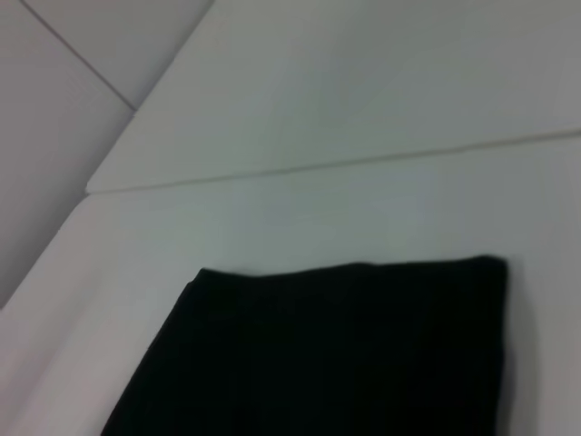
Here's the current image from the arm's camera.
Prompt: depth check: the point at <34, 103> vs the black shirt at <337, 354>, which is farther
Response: the point at <34, 103>

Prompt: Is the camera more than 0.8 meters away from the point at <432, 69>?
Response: no

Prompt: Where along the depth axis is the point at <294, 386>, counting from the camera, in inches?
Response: 14.0 inches

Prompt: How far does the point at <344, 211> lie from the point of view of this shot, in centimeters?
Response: 44.0 centimeters

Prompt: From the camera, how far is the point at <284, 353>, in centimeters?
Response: 37.6 centimeters

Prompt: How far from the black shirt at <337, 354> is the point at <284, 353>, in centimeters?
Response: 4.3 centimeters

